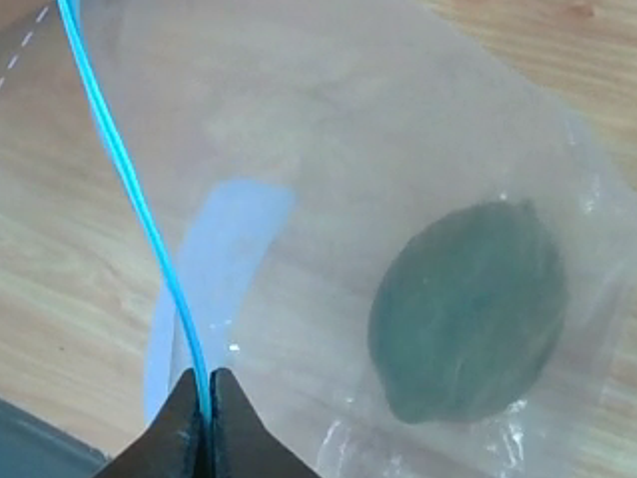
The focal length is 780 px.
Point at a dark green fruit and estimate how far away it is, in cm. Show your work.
Pixel: (470, 301)
Edges: (370, 348), (566, 283)
Size in pixels = sqrt((566 - 370)**2 + (348 - 283)**2) = 206 px
True size ~ 8.2 cm
Distance = focal length * true size / size in pixels = 780 * 8.2 / 206 = 31.0 cm
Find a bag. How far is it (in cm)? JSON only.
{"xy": [376, 227], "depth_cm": 33.6}
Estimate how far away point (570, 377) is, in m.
0.304
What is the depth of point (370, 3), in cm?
34.5
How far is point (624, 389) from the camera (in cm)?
29.7
